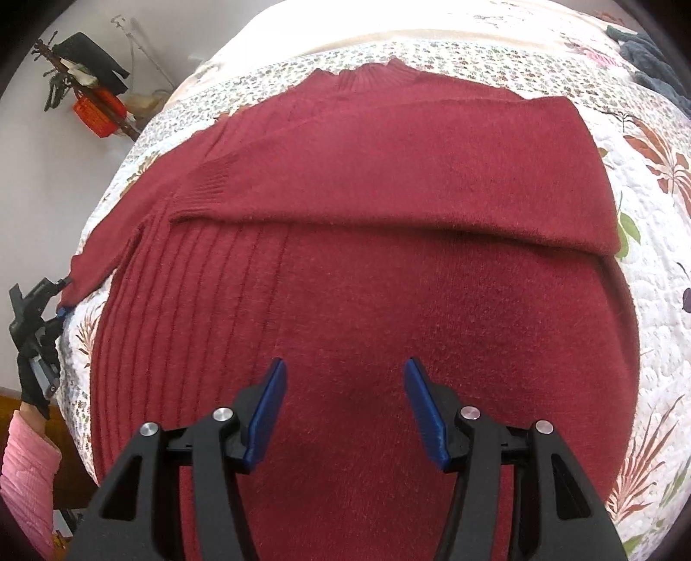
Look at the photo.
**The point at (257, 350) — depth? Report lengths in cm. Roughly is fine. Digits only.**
16

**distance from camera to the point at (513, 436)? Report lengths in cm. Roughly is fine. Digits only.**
7

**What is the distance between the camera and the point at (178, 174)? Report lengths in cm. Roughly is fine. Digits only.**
26

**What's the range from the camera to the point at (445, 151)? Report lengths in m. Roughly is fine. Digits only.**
0.17

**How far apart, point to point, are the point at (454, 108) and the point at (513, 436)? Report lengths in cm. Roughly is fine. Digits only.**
25

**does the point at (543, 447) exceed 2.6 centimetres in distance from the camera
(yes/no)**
Yes

